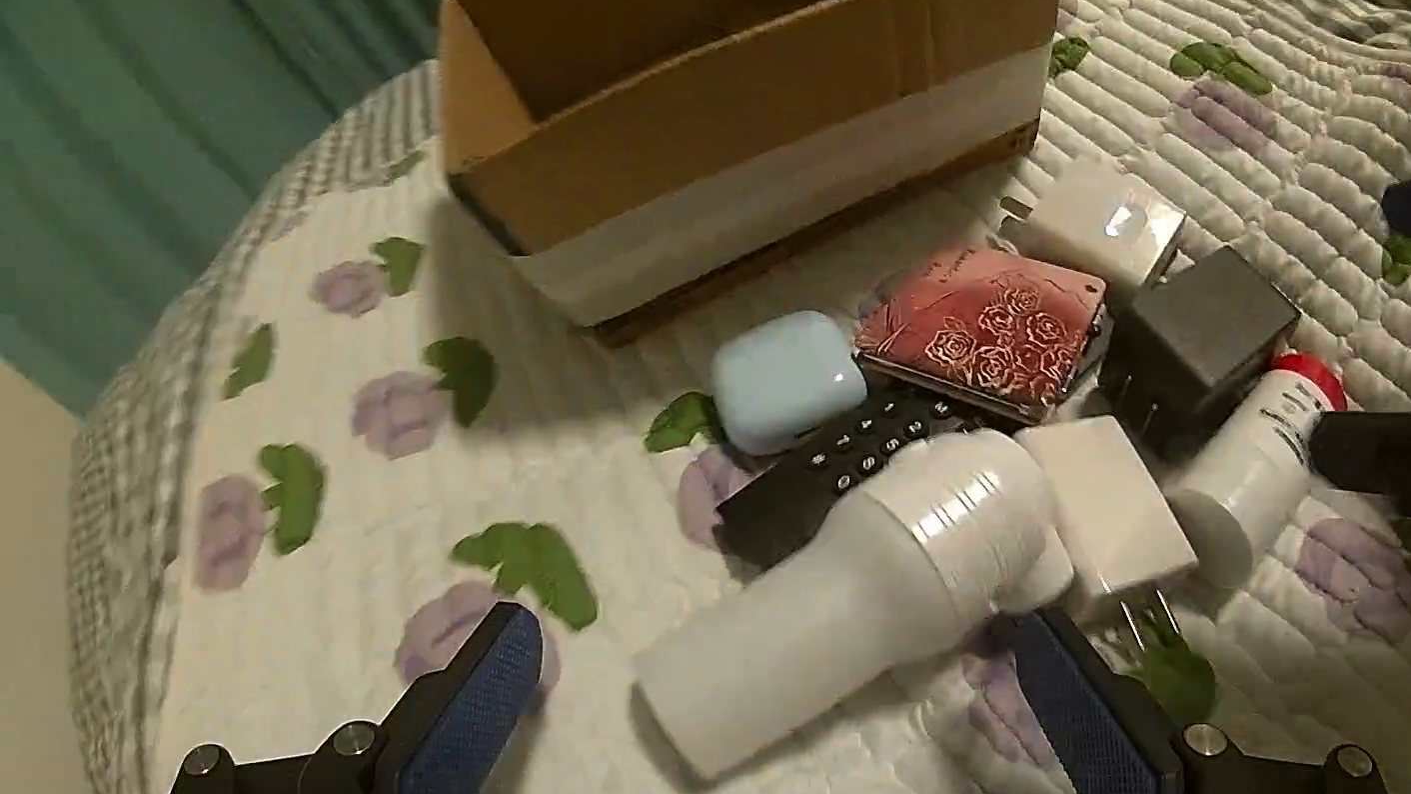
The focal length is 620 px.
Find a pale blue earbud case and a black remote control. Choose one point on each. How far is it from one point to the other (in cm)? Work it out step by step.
Pale blue earbud case: pixel (785, 375), depth ≈ 19.2 cm
Black remote control: pixel (779, 511), depth ≈ 16.6 cm
Offset in the image plane ≈ 3.9 cm
Depth offset = 19.2 − 16.6 = 2.6 cm
Distance = √(offset in the image plane² + depth offset²) = √(3.9² + 2.6²) = 4.7 cm
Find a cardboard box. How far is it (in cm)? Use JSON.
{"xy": [768, 37], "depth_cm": 13.7}
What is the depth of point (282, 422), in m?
0.18
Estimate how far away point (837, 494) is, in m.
0.17
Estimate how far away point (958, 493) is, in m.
0.12
